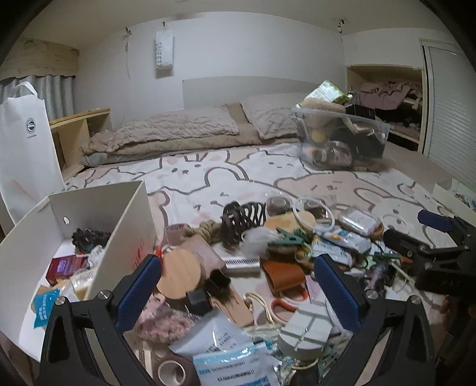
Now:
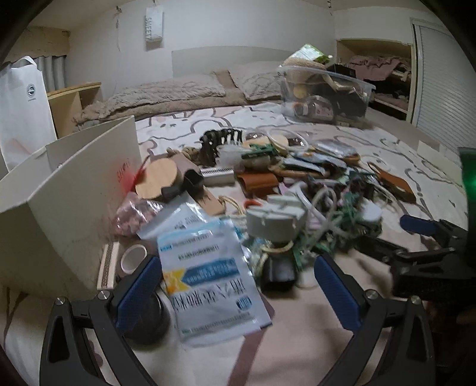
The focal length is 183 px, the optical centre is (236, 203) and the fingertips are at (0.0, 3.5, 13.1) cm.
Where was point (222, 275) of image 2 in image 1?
out of view
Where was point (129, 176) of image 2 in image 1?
[145, 255]
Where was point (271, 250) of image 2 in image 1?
[299, 368]
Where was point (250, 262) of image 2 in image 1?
[280, 377]
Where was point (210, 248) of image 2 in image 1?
[247, 372]
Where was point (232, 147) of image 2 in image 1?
[257, 233]
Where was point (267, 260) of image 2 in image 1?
[295, 374]
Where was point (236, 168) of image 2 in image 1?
[262, 255]
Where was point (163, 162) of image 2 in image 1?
[184, 254]
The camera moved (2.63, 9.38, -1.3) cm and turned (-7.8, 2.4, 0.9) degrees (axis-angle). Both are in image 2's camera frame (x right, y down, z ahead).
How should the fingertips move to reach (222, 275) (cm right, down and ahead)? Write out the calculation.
Same point in image 1: out of view, so can't triangulate
Depth by eye ≈ 12.7 cm
Right of the camera ≈ -1.0 cm
Down from the camera ≈ 5.3 cm
Offset = (right, down, depth) − fingertips = (-1.0, 5.3, 12.7) − (0.0, 3.5, 13.1) = (-1.0, 1.8, -0.4) cm
Is that point where the fingertips would close? maybe
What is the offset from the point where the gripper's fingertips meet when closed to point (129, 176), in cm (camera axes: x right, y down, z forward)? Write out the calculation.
Same point in image 1: (145, 255)
Lens distortion: too large to triangulate
Depth by eye ≈ 25.0 cm
Right of the camera ≈ -16.8 cm
Down from the camera ≈ -4.3 cm
Offset = (right, down, depth) − fingertips = (-16.8, -4.3, 25.0) − (0.0, 3.5, 13.1) = (-16.8, -7.8, 11.9) cm
Is that point where the fingertips would close? no
